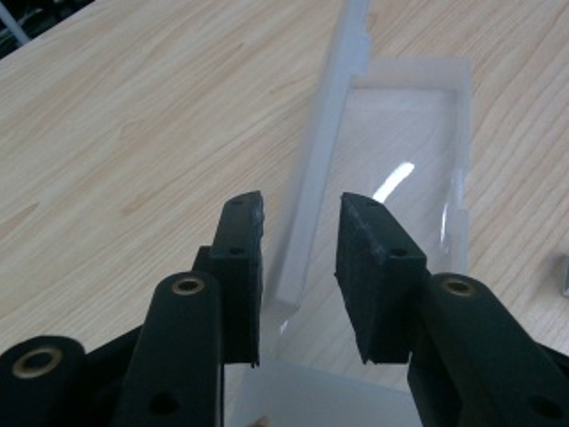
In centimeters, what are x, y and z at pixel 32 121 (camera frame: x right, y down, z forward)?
(-18.5, -6.8, 27.4)

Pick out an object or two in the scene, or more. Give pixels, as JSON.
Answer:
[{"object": "clear plastic case", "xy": [411, 168]}]

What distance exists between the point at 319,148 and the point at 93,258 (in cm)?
15.2

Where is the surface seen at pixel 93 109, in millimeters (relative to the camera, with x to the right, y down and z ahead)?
(-137, -74, 268)

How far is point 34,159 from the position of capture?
0.251 metres

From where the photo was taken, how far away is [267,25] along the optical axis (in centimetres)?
28.5

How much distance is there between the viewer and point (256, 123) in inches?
9.14

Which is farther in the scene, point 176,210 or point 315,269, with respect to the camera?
point 176,210

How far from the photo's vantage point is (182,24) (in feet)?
1.008

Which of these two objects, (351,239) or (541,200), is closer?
(351,239)

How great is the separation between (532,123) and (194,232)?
180 millimetres

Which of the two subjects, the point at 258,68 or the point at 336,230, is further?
the point at 258,68

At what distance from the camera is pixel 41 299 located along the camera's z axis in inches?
7.60

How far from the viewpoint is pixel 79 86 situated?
0.286 metres

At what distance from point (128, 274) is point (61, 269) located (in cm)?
4.2

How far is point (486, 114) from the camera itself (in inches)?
8.14

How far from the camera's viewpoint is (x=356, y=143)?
21.1 cm

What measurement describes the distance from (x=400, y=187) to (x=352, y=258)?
0.108 m
